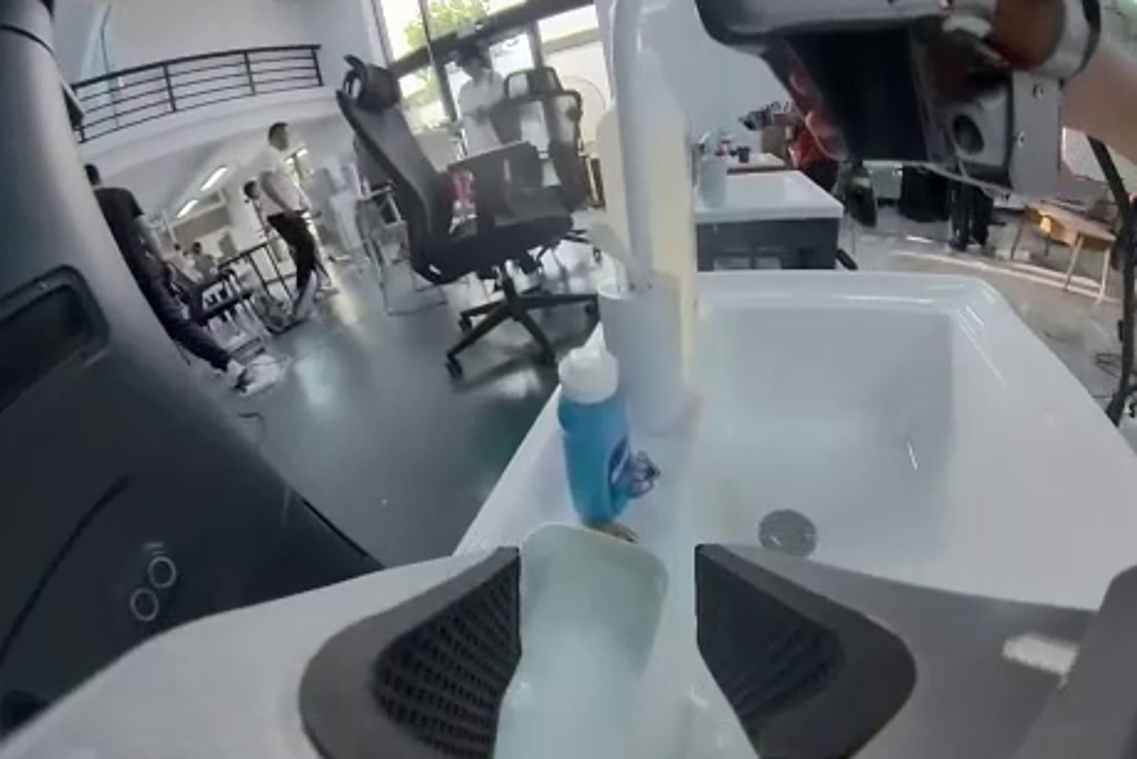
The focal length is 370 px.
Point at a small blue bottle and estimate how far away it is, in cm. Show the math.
Pixel: (589, 436)
Endpoints: (565, 435), (627, 432)
Size in the image = √((627 − 565)² + (435 − 432)²) = 62 px
True size ≈ 3.2 cm
Distance = focal length × true size / size in the image = 370 × 3.2 / 62 = 19.1 cm
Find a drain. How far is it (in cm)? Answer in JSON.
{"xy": [787, 532], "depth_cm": 33.9}
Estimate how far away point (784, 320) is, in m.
0.402
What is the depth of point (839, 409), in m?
0.411
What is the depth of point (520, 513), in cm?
20.5
